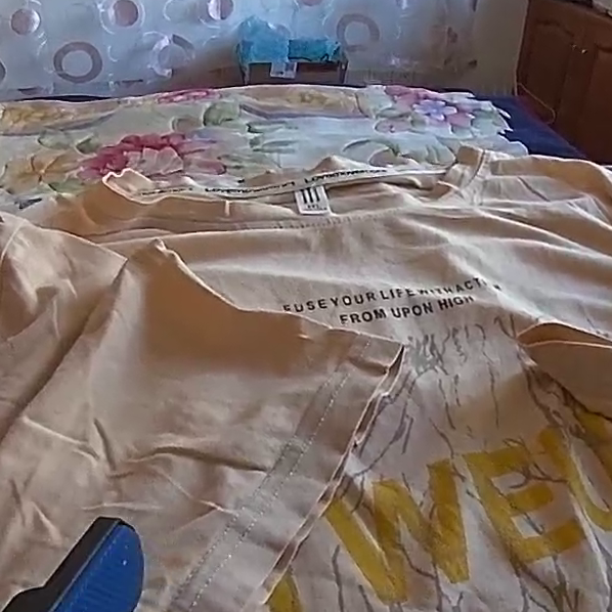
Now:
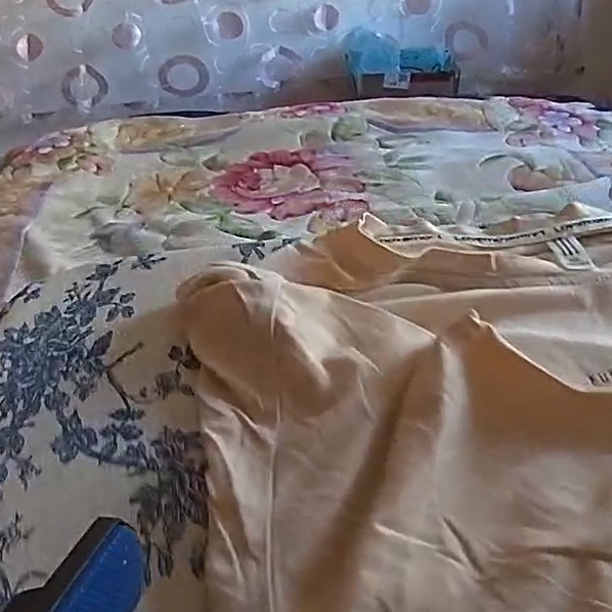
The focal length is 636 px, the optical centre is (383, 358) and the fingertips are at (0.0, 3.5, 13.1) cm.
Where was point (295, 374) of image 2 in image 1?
[11, 301]
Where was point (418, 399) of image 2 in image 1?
[96, 318]
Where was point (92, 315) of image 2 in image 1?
out of view
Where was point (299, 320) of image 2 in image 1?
[27, 257]
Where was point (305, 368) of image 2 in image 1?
[19, 296]
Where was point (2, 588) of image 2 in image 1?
out of view
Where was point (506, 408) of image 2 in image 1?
[178, 329]
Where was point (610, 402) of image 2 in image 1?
[282, 325]
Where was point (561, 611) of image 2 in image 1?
[174, 508]
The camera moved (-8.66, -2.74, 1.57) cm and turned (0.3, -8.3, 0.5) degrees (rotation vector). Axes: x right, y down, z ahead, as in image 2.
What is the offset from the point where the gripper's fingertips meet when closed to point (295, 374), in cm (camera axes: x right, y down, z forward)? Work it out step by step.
Same point in image 1: (11, 301)
Lens distortion: too large to triangulate
Depth ≈ 23.2 cm
Right of the camera = (x − centre x) × depth ÷ focal length = (295 − 383) × 23.2 ÷ 636 = -3.2 cm
Down from the camera = (y − centre y) × depth ÷ focal length = (374 − 358) × 23.2 ÷ 636 = 0.6 cm
Offset = (right, down, depth) − fingertips = (-3.2, 0.6, 23.2) − (0.0, 3.5, 13.1) = (-3.2, -2.9, 10.1) cm
Would closing now pinch that exact spot? no
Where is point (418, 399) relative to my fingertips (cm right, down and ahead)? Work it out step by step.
Same point in image 1: (96, 318)
Lens distortion: too large to triangulate
Depth ≈ 21.9 cm
Right of the camera = (x − centre x) × depth ÷ focal length = (418 − 383) × 21.9 ÷ 636 = 1.2 cm
Down from the camera = (y − centre y) × depth ÷ focal length = (399 − 358) × 21.9 ÷ 636 = 1.4 cm
Offset = (right, down, depth) − fingertips = (1.2, 1.4, 21.9) − (0.0, 3.5, 13.1) = (1.2, -2.1, 8.8) cm
Would closing now pinch that exact spot? no
